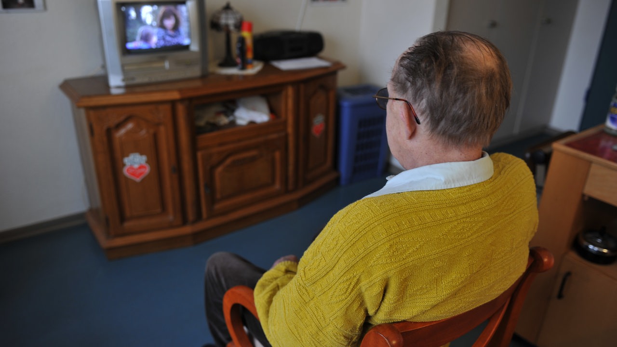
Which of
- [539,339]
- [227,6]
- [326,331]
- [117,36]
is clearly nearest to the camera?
[326,331]

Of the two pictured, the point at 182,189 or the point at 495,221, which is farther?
the point at 182,189

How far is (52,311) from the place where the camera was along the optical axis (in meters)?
2.09

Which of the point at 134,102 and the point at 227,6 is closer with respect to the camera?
the point at 134,102

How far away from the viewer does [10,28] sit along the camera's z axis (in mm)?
2252

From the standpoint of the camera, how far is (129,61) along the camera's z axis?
2.26 meters

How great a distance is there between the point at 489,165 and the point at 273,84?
172cm

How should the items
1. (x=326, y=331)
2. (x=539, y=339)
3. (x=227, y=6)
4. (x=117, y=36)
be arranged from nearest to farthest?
(x=326, y=331) → (x=539, y=339) → (x=117, y=36) → (x=227, y=6)

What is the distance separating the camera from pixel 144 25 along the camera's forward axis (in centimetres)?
226

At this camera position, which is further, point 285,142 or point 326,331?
point 285,142

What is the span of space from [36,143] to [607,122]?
2.63 meters

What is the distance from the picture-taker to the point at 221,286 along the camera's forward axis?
1.47m

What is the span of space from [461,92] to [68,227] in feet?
8.29

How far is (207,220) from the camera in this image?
8.57 ft

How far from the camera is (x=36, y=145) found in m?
2.51

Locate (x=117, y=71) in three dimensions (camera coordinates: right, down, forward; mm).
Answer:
(-898, -481, 2242)

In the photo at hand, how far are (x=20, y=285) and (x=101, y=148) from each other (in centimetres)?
76

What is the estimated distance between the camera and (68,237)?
263 centimetres

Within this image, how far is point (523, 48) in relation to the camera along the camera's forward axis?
3.73 m

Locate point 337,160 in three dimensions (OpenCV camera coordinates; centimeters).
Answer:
(20, -9, 332)

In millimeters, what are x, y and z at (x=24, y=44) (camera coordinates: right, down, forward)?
(-1373, -623, 2307)

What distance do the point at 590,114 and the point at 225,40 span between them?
267 cm

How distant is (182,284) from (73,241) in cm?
77
